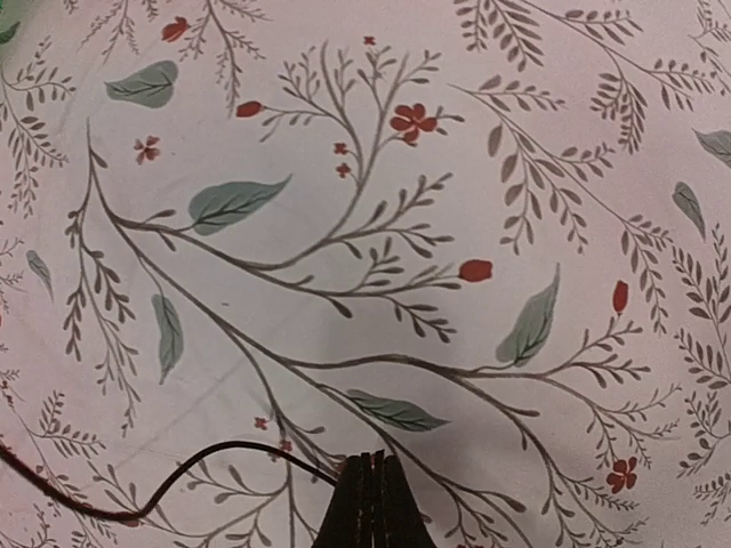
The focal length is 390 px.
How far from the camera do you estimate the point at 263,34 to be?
0.11 m

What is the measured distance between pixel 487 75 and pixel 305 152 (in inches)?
2.47

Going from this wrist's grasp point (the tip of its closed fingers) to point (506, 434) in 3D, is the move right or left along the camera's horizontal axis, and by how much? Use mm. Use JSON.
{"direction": "right", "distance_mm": 40}

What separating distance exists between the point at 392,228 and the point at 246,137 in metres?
0.05

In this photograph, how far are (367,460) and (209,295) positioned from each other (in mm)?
67

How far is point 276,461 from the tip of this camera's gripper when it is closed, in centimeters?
3.2

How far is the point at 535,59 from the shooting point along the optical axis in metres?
0.11

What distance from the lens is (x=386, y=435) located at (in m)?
0.11

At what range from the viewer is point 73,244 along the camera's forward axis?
111 millimetres

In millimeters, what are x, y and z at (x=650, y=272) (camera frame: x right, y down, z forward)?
(94, 0, 106)

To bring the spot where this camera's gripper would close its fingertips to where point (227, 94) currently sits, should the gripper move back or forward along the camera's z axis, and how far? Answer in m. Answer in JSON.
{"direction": "forward", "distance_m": 0.018}

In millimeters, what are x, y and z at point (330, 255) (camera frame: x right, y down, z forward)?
(-10, -5, 108)

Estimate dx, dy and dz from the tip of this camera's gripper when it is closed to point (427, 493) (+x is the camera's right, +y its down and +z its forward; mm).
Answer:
(17, 15, 11)

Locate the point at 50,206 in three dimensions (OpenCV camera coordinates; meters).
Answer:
(-0.119, -0.025, 0.112)

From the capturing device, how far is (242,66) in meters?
0.11

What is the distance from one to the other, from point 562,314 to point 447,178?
5.3 cm

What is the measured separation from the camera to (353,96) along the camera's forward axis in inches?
4.35

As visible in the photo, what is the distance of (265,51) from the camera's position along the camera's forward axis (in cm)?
11.2

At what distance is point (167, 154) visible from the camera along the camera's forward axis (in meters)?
0.11

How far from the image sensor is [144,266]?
11.0 cm

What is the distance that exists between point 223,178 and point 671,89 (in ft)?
0.55

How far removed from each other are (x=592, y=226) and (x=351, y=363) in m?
0.08
